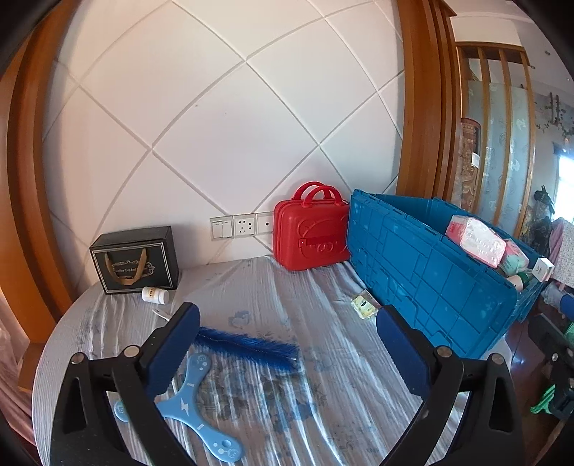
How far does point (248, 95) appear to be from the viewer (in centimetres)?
60.1

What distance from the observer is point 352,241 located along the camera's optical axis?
0.687 meters

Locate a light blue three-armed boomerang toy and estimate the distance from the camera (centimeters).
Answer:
[187, 405], 30.1 centimeters

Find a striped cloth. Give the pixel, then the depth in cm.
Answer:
(273,287), 69.2 cm

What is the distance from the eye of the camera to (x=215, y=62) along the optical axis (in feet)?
1.655

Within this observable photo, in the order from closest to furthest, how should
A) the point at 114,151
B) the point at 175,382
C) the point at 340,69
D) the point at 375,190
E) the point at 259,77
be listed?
the point at 175,382 → the point at 114,151 → the point at 259,77 → the point at 340,69 → the point at 375,190

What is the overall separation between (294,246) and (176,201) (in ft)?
1.372

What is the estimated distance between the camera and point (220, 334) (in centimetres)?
46.4

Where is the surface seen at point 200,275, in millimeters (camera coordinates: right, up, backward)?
(-299, -113, -722)

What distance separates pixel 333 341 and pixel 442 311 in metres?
0.273

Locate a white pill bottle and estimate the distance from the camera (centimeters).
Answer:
[155, 295], 54.7 centimeters

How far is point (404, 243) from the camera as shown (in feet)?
1.424

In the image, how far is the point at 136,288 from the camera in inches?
22.82

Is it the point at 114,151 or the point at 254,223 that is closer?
the point at 114,151

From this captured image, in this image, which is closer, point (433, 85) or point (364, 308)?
point (364, 308)

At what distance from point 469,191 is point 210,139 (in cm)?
155.7

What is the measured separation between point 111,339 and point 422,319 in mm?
746

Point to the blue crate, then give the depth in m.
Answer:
[431,272], 0.353 m

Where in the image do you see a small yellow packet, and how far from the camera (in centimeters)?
(364, 305), 58.3 centimeters

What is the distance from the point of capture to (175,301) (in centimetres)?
58.5

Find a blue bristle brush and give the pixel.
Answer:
(248, 346)

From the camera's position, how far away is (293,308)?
0.603 metres

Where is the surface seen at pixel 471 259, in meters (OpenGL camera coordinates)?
(0.306, -0.027, -0.269)
